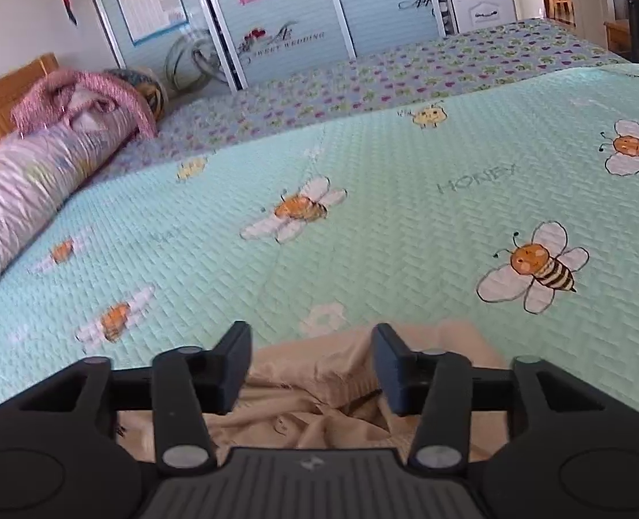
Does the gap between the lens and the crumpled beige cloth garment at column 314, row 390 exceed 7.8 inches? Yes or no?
yes
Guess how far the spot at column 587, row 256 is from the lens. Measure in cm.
39.9 centimeters
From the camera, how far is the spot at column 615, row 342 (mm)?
309 millimeters
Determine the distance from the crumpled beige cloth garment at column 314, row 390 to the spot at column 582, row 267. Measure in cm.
29.9 centimeters
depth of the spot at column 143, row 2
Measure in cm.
206.7 centimeters
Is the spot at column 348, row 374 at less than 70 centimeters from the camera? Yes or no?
yes
